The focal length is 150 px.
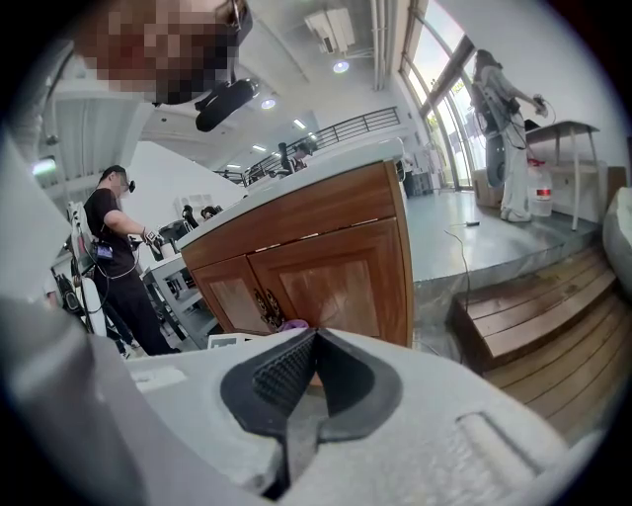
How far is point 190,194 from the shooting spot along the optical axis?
2892 mm

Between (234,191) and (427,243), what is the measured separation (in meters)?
5.499

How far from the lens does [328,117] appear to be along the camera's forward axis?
15.963 ft

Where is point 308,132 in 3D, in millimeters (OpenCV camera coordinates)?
(-386, -5316, 5503)

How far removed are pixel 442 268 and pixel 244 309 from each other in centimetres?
87.5

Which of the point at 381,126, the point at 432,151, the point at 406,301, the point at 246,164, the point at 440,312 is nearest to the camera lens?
the point at 406,301

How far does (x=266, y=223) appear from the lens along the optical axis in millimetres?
252

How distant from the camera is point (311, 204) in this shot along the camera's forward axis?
0.217 metres

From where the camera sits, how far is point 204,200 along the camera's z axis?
3.317 meters

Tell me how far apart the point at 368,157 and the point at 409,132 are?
700.3 centimetres

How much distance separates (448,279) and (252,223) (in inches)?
31.89

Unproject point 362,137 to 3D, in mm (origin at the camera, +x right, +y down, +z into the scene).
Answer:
(1805, -4590, 4899)

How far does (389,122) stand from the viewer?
14.384 feet

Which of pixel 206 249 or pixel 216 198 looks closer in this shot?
pixel 206 249

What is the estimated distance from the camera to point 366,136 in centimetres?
484.8

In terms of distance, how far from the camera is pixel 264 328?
0.371 m

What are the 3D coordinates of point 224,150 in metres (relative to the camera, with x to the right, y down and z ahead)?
(-4.183, -4.646, 5.291)

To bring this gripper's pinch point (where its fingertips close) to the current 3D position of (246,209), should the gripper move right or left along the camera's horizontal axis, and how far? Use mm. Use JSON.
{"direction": "left", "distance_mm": 124}

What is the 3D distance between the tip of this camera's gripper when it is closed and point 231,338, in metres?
0.135

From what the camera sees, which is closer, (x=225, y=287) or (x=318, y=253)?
(x=318, y=253)

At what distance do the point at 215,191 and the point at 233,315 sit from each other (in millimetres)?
4754

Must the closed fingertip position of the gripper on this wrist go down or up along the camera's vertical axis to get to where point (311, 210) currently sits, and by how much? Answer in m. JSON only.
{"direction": "up", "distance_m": 0.119}

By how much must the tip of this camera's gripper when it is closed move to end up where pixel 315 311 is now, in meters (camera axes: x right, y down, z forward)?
(0.003, 0.068, 0.190)

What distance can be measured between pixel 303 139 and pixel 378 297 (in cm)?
733.2

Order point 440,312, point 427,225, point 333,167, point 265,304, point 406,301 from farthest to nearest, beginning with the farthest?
point 427,225, point 440,312, point 265,304, point 406,301, point 333,167

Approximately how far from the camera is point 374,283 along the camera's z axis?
0.757 ft

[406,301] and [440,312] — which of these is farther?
[440,312]
